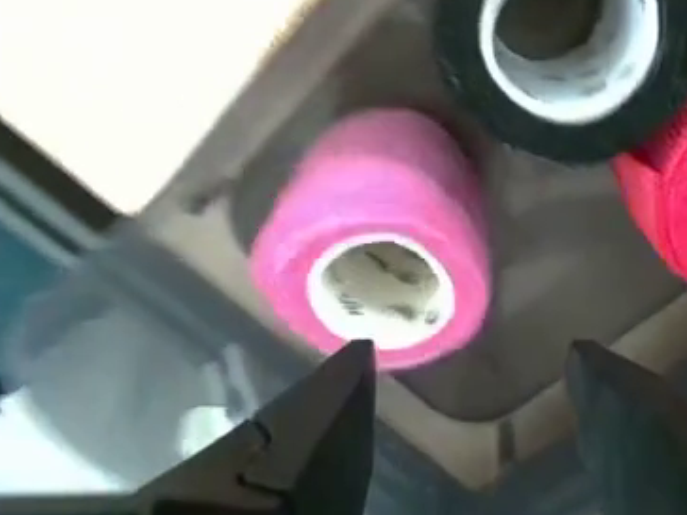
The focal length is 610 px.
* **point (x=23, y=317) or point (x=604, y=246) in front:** point (x=604, y=246)
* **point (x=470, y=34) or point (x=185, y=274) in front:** point (x=470, y=34)
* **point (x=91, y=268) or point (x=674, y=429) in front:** point (x=674, y=429)
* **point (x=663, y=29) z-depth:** 9.9 centimetres
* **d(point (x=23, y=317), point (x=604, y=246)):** 20.2 centimetres
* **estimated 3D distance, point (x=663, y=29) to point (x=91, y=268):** 18.8 centimetres
